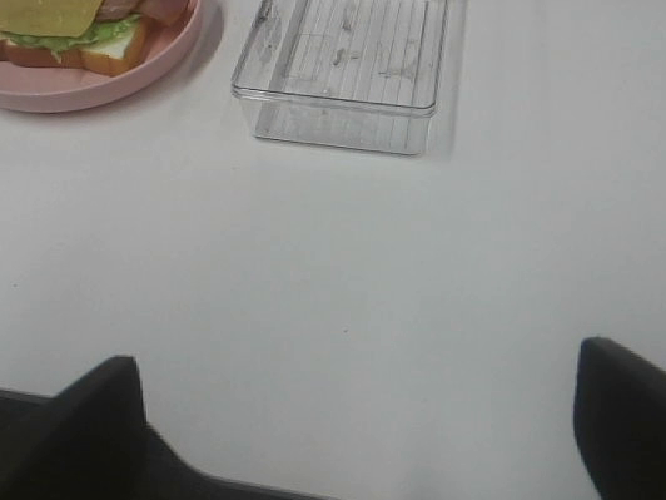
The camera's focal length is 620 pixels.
1. Which is the far one, point (138, 115) or point (223, 495)?
Point (138, 115).
2. depth from camera for point (129, 445)
Approximately 0.113 meters.
3. For this image, determine the depth of point (607, 45).
Approximately 0.468 meters.
4. Length of the straight line joining point (649, 64) and point (129, 445)?
Approximately 0.469 meters.
5. which of point (635, 9) and point (162, 206) does the camera see from farther away
Point (635, 9).
6. Could you estimate how far point (649, 64) is from the camera?
Approximately 0.456 meters.
7. Distance between point (607, 45) and point (635, 9) please
Approximately 0.052 meters.
8. what is distance between point (138, 115) and point (162, 206)
Approximately 0.084 meters.
